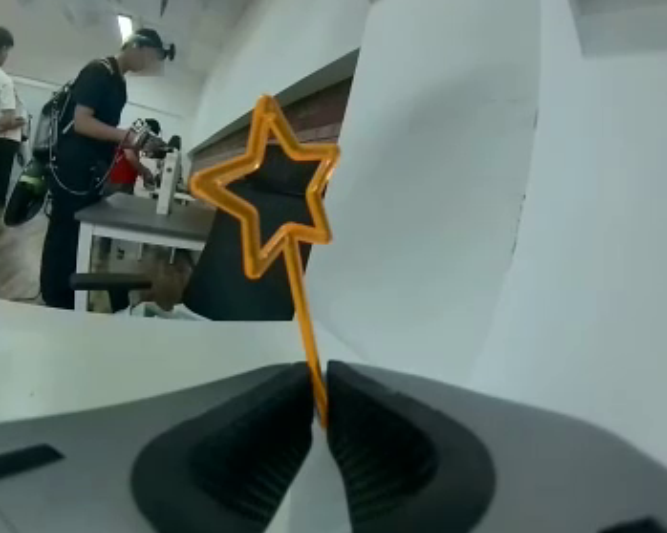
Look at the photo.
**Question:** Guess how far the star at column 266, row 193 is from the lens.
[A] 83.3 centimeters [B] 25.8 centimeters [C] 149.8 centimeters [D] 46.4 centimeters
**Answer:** [A] 83.3 centimeters

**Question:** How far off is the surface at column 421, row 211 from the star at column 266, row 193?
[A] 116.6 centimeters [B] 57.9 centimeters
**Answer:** [B] 57.9 centimeters

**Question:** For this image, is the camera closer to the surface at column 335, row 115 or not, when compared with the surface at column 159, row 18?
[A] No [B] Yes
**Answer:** [B] Yes

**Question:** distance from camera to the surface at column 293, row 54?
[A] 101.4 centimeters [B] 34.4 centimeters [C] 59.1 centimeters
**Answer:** [A] 101.4 centimeters

